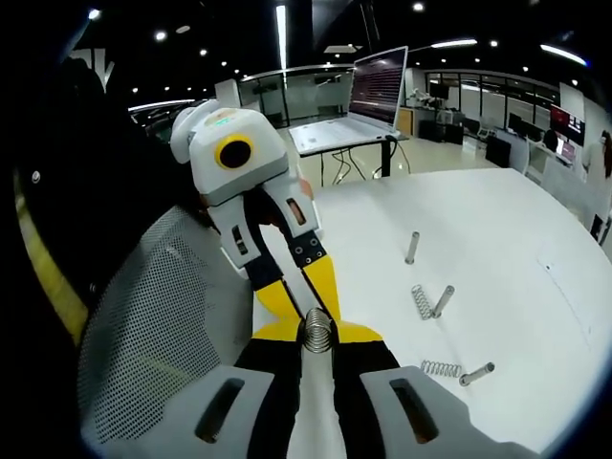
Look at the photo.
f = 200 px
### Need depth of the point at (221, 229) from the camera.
15.1 cm

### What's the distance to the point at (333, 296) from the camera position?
13.1 cm

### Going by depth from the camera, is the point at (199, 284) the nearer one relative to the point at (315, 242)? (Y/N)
N

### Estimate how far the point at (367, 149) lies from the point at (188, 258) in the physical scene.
380.5 cm

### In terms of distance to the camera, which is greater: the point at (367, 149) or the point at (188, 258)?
the point at (367, 149)

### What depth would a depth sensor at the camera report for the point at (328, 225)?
42.0 cm

